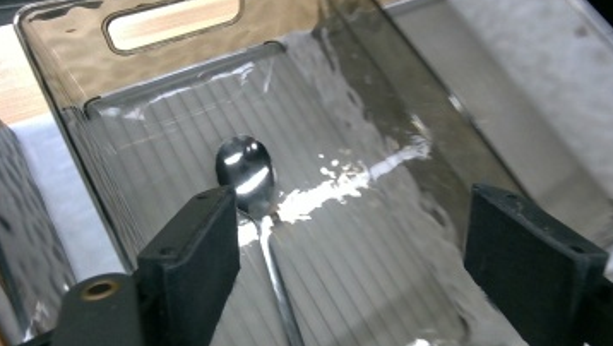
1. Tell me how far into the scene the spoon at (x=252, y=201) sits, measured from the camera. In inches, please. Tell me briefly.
The distance between the lens and the spoon at (x=252, y=201) is 9.0 inches.
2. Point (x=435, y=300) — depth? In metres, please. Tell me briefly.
From where the picture was taken, point (x=435, y=300) is about 0.234 metres away.
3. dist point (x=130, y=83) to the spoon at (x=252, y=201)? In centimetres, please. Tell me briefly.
The direct distance between point (x=130, y=83) and the spoon at (x=252, y=201) works out to 11.7 centimetres.
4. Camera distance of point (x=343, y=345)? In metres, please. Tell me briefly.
From where the picture was taken, point (x=343, y=345) is about 0.214 metres away.
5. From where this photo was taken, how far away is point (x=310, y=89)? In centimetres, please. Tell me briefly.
The camera sees point (x=310, y=89) at a depth of 28.4 centimetres.
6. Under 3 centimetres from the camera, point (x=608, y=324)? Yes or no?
no
